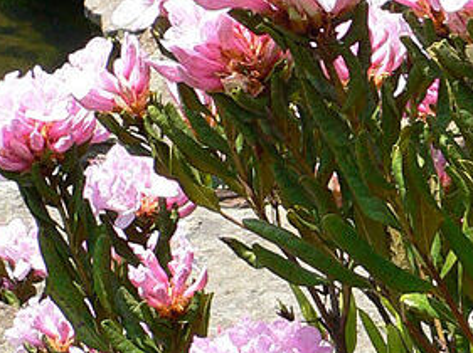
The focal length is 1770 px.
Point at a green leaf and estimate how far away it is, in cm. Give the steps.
Pixel: (68, 293)
Opposite edges: (39, 229), (96, 350)
Span in pixels = √((96 - 39)² + (350 - 229)²) = 134 px
Actual span ≈ 6.3 cm
Distance = focal length · actual span / span in pixels = 1770 · 6.3 / 134 = 83.2 cm
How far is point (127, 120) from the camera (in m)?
0.775
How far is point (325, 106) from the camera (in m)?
0.666
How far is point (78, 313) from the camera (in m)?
0.837
